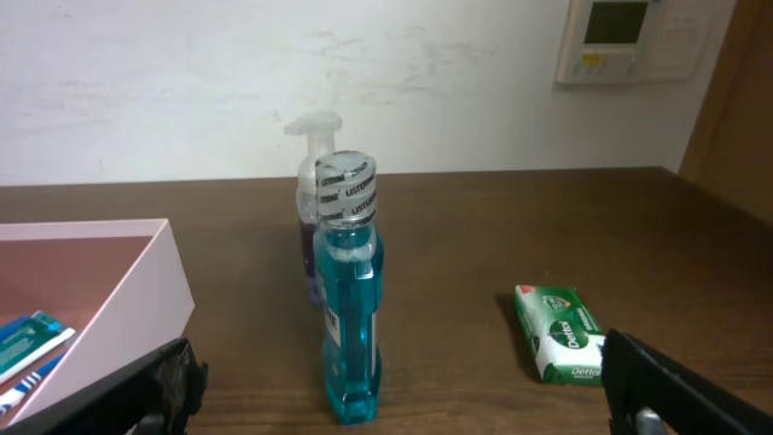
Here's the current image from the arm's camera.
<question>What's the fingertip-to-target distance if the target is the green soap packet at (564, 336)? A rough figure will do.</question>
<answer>24 centimeters.</answer>
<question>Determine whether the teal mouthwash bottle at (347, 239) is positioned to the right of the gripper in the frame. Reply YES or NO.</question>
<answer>NO.</answer>
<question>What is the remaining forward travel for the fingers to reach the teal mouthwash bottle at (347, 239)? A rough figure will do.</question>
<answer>11 centimeters.</answer>
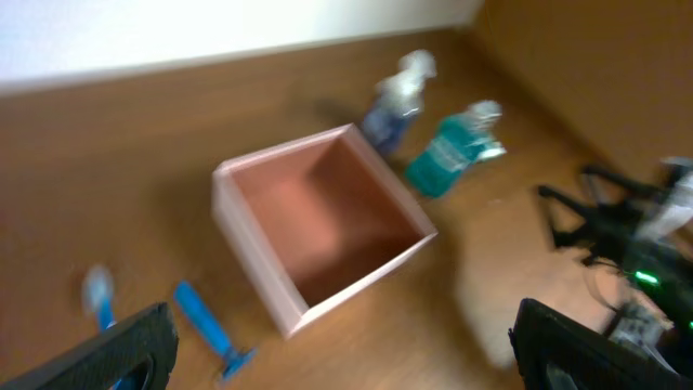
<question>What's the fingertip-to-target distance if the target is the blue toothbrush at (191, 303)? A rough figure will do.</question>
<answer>34 centimeters.</answer>
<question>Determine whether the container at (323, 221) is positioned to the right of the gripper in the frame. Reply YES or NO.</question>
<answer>NO.</answer>
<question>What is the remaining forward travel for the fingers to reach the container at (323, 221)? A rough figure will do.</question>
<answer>36 centimeters.</answer>
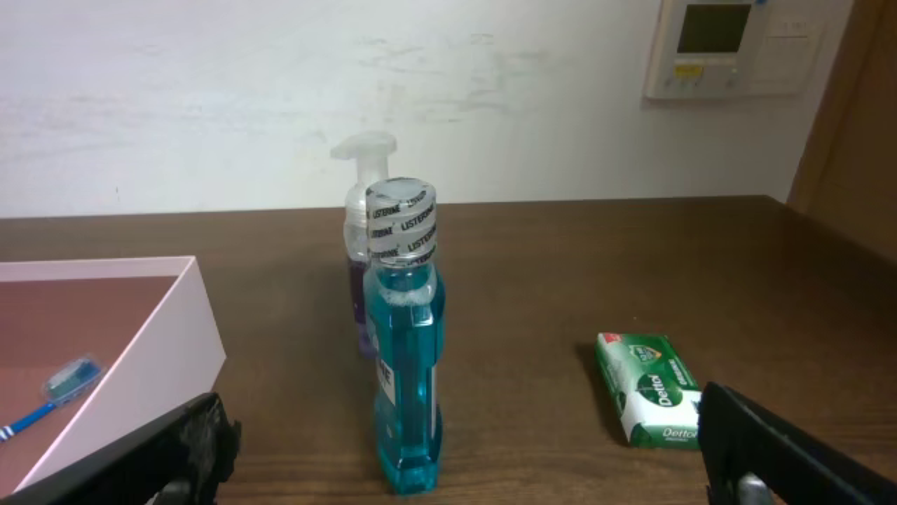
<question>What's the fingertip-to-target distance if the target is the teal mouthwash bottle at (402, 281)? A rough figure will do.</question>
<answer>11 centimeters.</answer>
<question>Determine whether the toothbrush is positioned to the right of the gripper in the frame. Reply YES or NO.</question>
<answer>NO.</answer>
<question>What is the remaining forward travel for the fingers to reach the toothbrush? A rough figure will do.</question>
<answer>18 centimeters.</answer>
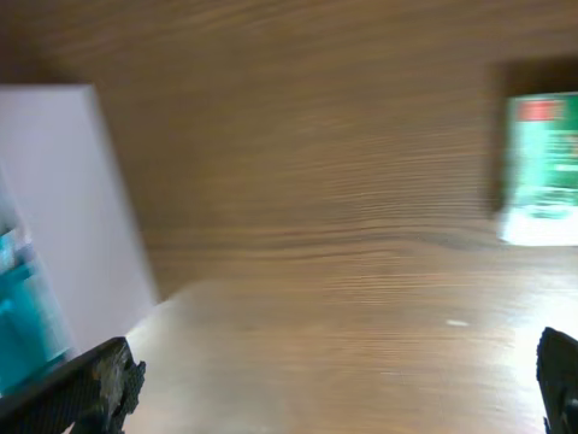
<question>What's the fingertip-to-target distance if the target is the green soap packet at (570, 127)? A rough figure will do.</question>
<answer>20 centimeters.</answer>
